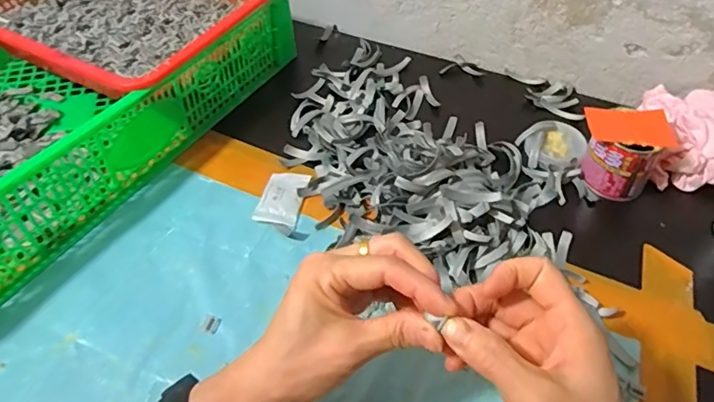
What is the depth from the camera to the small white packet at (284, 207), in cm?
50.5
